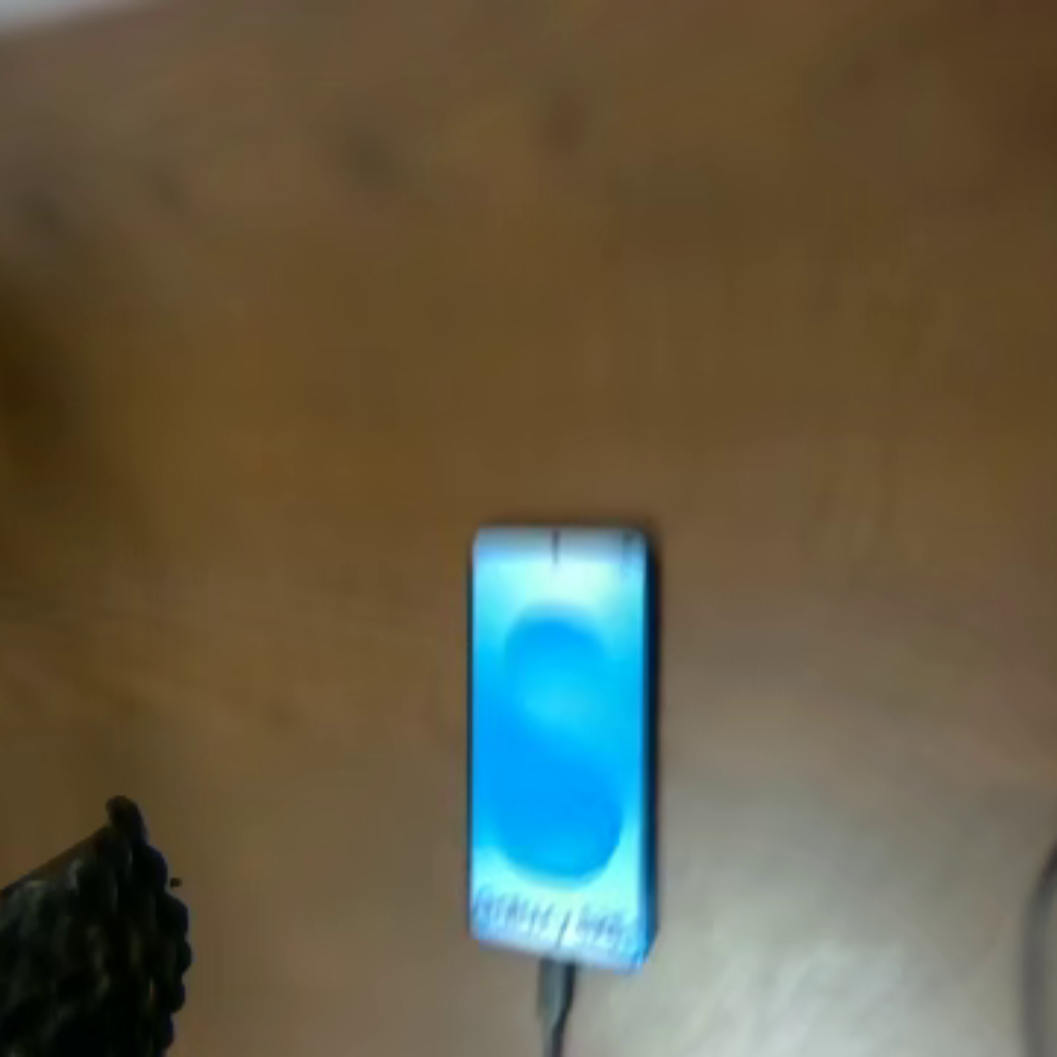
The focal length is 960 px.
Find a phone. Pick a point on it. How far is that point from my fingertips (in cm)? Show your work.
Where the fingertips would meet: pixel (608, 874), depth ≈ 9.5 cm
Phone: pixel (565, 820), depth ≈ 36.1 cm
Ahead = object depth − fingertip depth = 36.1 − 9.5 = 26.6 cm
Right of the fingertips ≈ -1.7 cm
Down from the fingertips ≈ 7.8 cm
Straight-line distance = √(ahead² + right² + down²) = √(26.6² + (-1.7)² + 7.8²) = 27.8 cm
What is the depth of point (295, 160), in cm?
41.5
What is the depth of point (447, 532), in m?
0.39
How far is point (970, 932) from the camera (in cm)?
31.8
